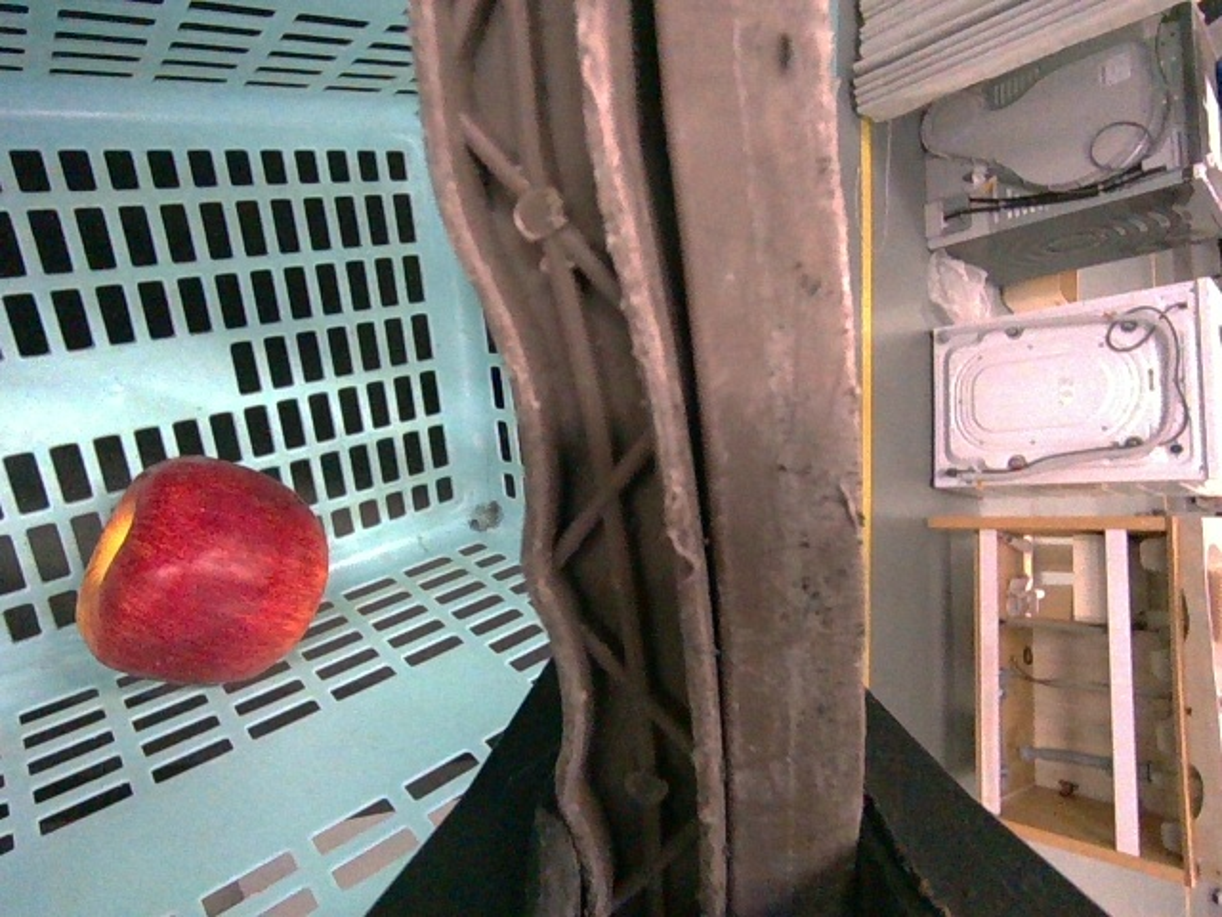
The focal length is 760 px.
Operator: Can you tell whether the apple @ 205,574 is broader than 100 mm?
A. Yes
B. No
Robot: B. No
